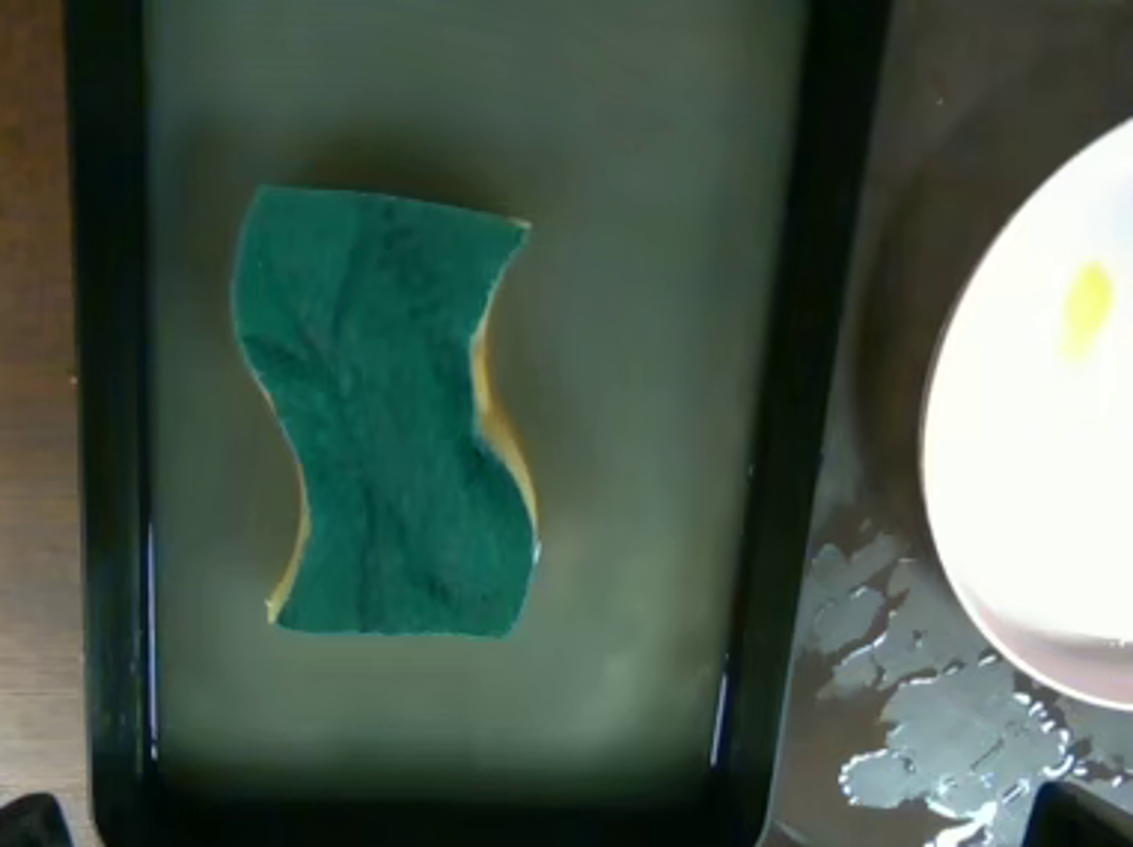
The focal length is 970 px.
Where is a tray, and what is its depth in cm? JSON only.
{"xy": [536, 762], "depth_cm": 30.6}
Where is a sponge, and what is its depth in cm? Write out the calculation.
Pixel: (370, 271)
Edges: (376, 193), (393, 632)
Size in pixels = √((393 - 376)² + (632 - 193)²) = 439 px
Actual size ≈ 11.4 cm
Depth = focal length × actual size / size in pixels = 970 × 11.4 / 439 = 25.2 cm
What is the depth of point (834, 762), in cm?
32.0
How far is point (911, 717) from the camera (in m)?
0.319
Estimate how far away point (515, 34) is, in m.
0.257
